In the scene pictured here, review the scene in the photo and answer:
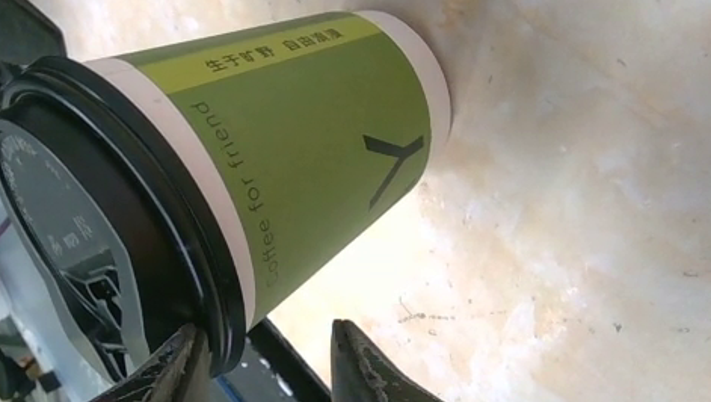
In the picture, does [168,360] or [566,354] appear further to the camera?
[566,354]

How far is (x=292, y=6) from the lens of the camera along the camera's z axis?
9.97 inches

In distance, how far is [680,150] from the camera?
0.556 ft

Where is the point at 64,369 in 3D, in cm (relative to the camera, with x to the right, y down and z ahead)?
(-37.5, 21.6, 79.1)

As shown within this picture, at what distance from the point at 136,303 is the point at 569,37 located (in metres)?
0.13

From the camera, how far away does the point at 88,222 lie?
139 millimetres

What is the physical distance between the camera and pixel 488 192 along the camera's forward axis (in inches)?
8.53

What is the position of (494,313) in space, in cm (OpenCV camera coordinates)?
(4.8, 4.0, 23.2)

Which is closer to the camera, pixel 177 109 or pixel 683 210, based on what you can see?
pixel 177 109

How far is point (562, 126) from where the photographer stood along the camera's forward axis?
190 millimetres

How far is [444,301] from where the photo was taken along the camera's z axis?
0.25 m

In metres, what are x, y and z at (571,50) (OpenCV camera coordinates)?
(0.056, -0.039, 0.180)

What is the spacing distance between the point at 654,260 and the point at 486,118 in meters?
0.06

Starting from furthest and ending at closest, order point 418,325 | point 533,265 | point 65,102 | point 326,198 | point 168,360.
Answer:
point 418,325 > point 533,265 > point 326,198 > point 65,102 > point 168,360

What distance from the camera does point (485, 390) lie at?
24.9 cm

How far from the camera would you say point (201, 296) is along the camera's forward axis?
0.14 m

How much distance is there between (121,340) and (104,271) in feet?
0.08

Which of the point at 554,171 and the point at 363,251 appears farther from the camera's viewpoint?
the point at 363,251

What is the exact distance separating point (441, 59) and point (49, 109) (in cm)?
12.1

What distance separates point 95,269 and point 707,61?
14.9cm

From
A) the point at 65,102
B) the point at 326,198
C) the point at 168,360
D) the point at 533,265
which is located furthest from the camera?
the point at 533,265

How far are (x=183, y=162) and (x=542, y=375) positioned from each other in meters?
0.15

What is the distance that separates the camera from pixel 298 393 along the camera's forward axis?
14.31 inches
